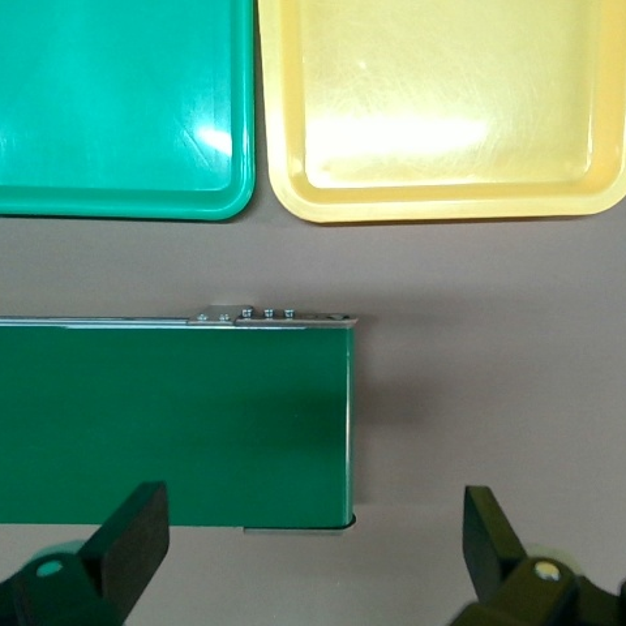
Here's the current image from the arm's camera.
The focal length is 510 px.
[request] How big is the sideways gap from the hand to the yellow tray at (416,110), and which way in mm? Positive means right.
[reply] +60
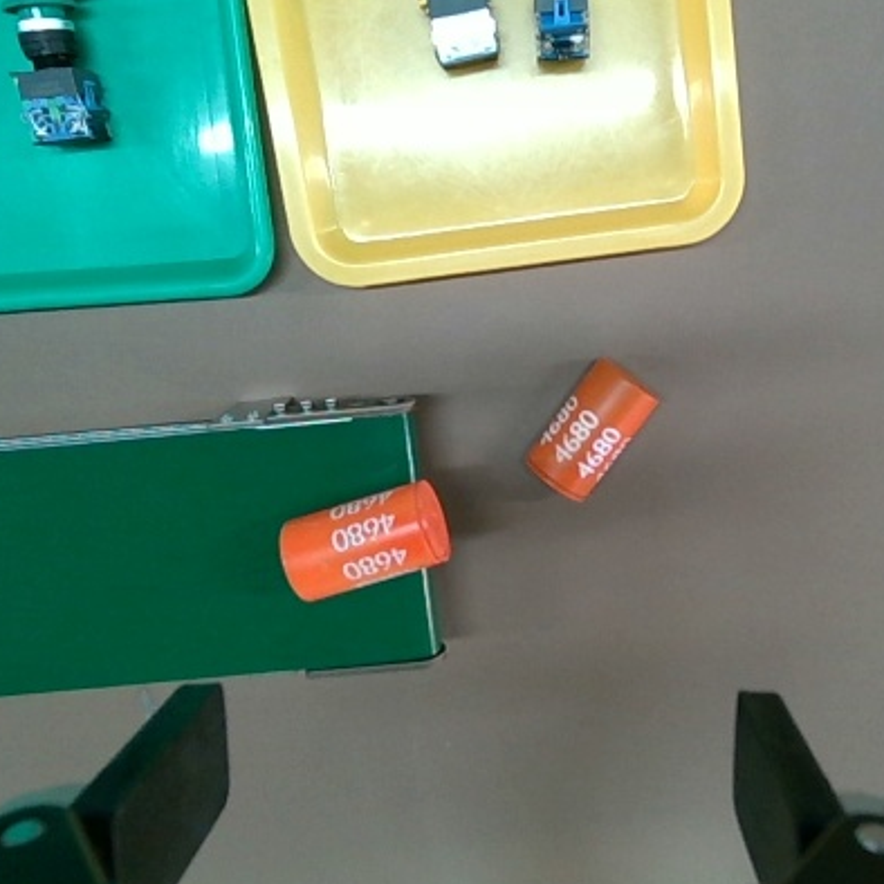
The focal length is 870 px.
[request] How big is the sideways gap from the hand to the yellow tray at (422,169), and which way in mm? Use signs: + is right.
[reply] -60
